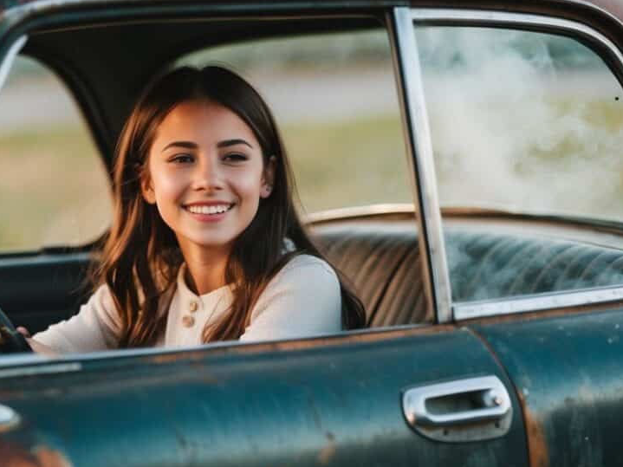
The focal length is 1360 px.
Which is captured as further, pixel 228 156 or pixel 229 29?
pixel 229 29

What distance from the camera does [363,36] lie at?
12.6ft

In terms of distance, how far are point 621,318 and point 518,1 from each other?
653mm

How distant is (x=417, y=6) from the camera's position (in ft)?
8.42

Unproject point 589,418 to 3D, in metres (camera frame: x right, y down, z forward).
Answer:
(0.50, 0.33, 2.50)

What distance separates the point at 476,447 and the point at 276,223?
81 cm

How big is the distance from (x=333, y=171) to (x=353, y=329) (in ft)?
33.6

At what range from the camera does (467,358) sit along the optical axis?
2.45m

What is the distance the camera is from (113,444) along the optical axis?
81.4 inches

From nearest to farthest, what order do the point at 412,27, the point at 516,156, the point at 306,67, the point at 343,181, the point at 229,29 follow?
the point at 412,27, the point at 516,156, the point at 229,29, the point at 306,67, the point at 343,181

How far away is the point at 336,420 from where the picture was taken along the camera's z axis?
2.26 metres

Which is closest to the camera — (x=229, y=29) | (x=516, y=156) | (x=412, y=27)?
(x=412, y=27)

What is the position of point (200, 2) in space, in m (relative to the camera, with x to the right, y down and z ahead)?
(-0.19, -0.40, 2.32)

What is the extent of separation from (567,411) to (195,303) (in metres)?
0.91

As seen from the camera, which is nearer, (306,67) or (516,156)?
(516,156)

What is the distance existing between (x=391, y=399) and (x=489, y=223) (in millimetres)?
1741

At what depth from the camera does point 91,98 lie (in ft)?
13.8

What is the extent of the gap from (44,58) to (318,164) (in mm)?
9479

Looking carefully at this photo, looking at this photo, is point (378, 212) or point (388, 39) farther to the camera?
point (378, 212)

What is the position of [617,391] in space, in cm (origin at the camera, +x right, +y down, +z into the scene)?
(56, 29, 254)

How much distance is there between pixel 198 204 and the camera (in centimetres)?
281

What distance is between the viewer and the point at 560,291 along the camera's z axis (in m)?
2.76

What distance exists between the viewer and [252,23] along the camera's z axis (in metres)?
3.88
